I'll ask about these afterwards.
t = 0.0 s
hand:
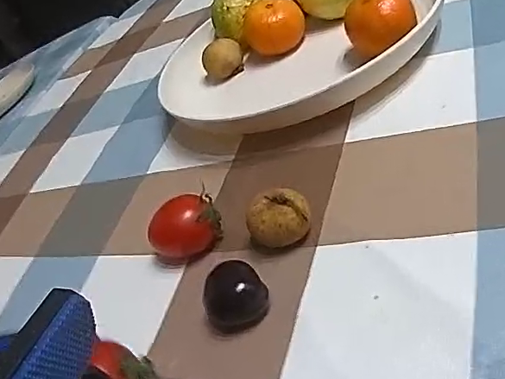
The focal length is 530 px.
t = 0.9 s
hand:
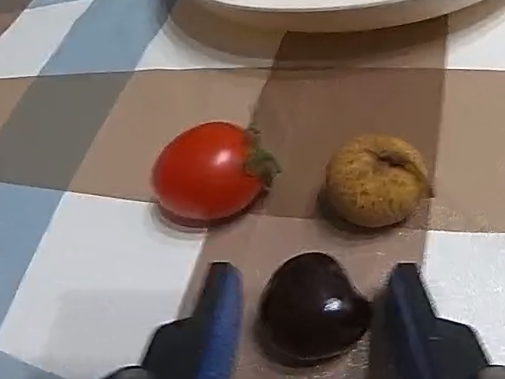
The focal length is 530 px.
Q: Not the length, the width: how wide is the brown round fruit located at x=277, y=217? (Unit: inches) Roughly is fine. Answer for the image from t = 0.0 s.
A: Somewhere near 1 inch.
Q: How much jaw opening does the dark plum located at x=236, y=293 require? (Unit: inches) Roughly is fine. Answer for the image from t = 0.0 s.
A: My estimate is 1 inch.
